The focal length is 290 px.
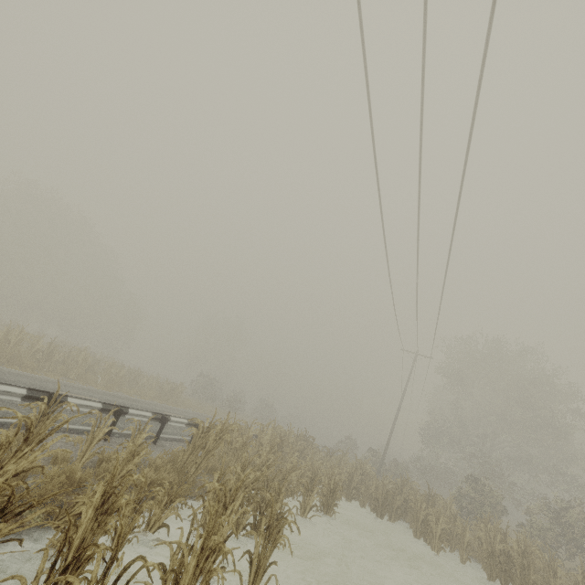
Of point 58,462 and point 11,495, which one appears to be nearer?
point 11,495

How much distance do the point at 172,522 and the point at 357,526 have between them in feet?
29.7

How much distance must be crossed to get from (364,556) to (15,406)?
37.4ft

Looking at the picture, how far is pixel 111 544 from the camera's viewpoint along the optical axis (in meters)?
4.42

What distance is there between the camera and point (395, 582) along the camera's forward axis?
859 centimetres

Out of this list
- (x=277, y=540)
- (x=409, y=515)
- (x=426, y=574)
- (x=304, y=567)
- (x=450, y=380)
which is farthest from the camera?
(x=450, y=380)

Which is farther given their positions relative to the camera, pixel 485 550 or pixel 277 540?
pixel 485 550

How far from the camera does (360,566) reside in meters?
8.80

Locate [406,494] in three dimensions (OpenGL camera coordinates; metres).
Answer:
(5.48, -9.74, -14.08)

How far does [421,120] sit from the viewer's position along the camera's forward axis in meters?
8.09

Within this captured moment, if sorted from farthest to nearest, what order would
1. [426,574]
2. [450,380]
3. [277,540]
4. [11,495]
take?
[450,380] > [426,574] > [277,540] > [11,495]

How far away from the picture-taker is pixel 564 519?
1494 cm

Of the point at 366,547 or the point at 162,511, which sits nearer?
the point at 162,511

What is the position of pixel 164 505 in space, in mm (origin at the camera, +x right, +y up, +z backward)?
(-2336, -3911, -5359)

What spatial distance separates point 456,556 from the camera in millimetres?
12062

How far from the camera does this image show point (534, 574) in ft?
32.1

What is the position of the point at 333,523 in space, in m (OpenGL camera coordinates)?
(1.62, -9.21, -11.67)
